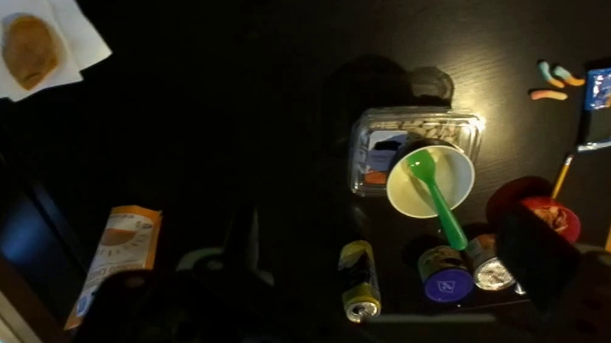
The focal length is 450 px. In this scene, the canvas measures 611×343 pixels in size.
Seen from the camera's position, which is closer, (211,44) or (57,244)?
(211,44)

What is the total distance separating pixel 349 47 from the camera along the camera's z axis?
626 millimetres

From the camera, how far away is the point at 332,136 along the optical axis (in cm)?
70.4

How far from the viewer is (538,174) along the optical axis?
0.759 meters

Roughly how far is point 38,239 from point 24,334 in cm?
68.0

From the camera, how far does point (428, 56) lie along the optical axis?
0.637m

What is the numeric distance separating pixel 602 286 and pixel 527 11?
60.6cm

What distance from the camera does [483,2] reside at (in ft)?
1.969

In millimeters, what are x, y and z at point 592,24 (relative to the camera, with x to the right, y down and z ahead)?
(392, -202, 621)

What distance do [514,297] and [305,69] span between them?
25.65 inches

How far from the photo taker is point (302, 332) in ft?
0.279

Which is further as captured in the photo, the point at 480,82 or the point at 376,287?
the point at 376,287

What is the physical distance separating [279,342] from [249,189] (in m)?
0.676

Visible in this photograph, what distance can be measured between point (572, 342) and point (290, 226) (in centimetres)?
72.8

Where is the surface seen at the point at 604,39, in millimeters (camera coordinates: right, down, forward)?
(416, -184, 635)

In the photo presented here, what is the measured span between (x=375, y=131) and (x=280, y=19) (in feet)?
0.659

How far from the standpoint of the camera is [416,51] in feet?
2.077

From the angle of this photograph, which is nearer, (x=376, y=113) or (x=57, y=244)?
(x=376, y=113)

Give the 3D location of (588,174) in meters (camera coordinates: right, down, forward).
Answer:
(0.474, 0.005, 0.765)

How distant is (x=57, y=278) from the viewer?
2.875ft

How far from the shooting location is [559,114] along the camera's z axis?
0.696m
